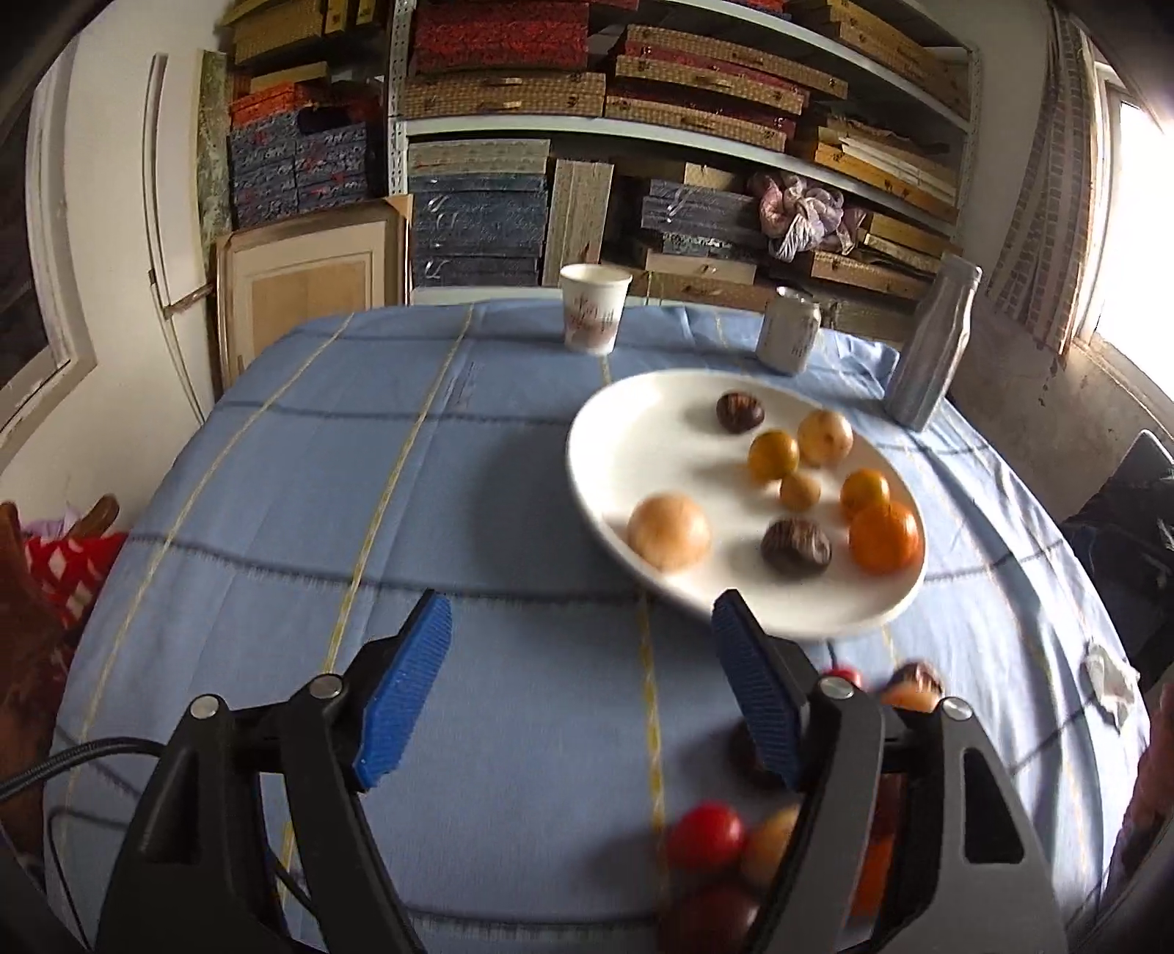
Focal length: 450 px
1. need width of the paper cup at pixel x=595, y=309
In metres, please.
approximately 0.06m
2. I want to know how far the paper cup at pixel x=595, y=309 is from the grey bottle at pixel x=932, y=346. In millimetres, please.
approximately 374mm
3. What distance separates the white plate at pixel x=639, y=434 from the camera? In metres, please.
approximately 0.33m
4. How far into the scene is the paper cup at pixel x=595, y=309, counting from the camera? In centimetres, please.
approximately 42cm
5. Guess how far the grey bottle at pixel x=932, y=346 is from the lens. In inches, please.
approximately 14in
